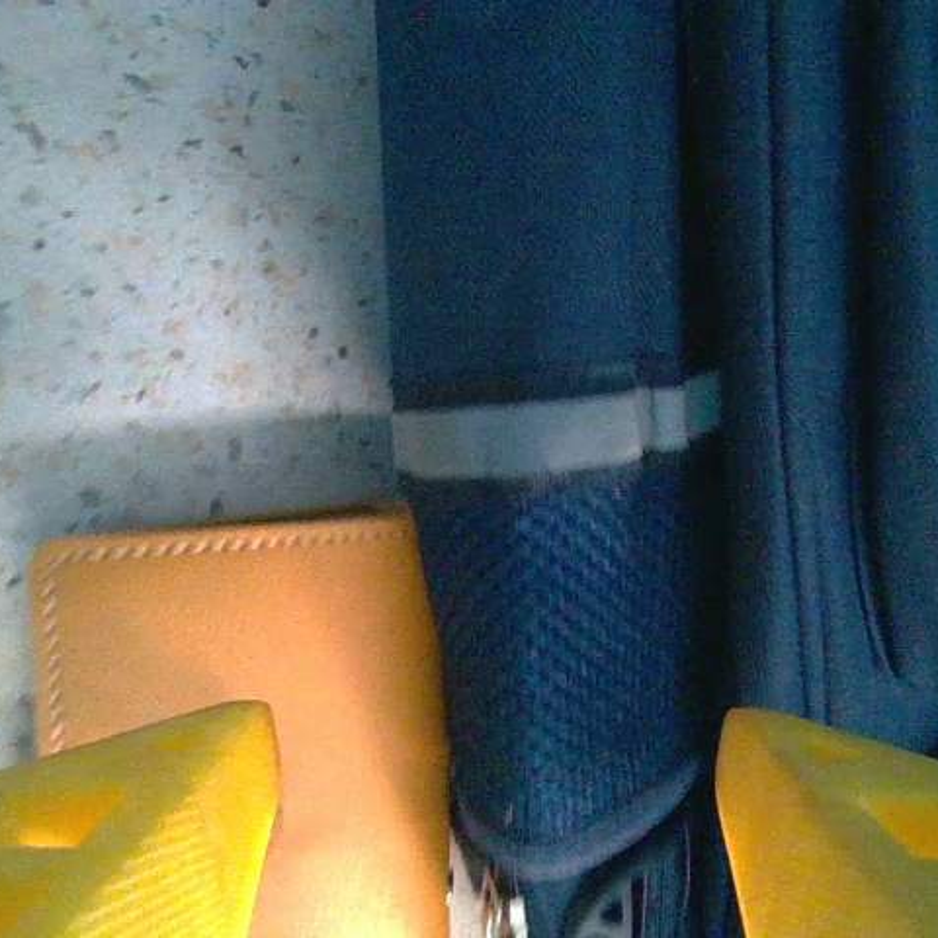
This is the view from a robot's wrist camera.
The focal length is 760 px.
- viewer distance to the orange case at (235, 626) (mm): 129
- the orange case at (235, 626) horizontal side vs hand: left
